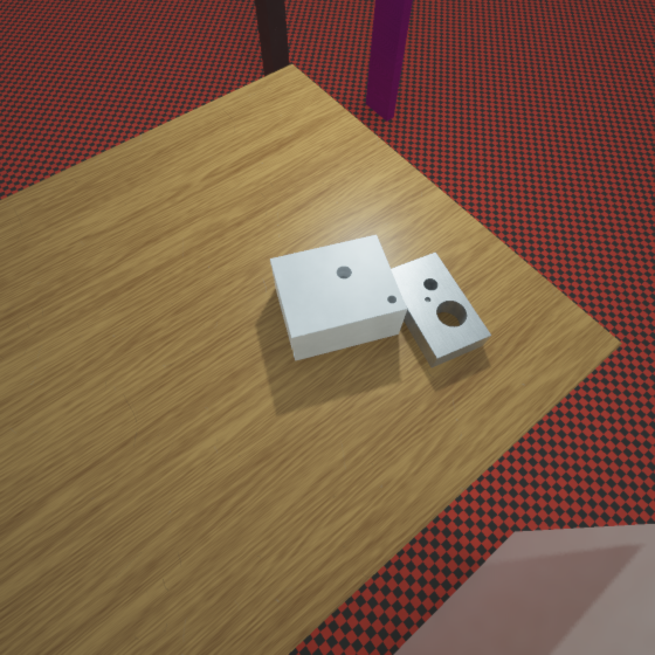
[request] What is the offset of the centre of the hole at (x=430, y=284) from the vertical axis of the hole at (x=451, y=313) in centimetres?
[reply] 4.6 cm.
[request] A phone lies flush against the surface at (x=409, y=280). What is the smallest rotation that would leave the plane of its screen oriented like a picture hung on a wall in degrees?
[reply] 90 deg.
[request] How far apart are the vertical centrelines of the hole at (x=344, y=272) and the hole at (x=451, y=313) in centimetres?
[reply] 13.5 cm.
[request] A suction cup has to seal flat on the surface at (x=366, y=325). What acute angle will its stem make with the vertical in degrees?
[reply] 90 deg.
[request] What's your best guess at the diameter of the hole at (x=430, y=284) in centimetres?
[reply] 1.8 cm.
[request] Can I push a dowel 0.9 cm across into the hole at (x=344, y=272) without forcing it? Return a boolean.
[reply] True
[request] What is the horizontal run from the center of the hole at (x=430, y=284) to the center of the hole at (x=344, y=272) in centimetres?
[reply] 11.0 cm.
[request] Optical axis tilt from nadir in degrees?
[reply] 26 deg.
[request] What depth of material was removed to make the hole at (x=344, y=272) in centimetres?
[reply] 2.2 cm.
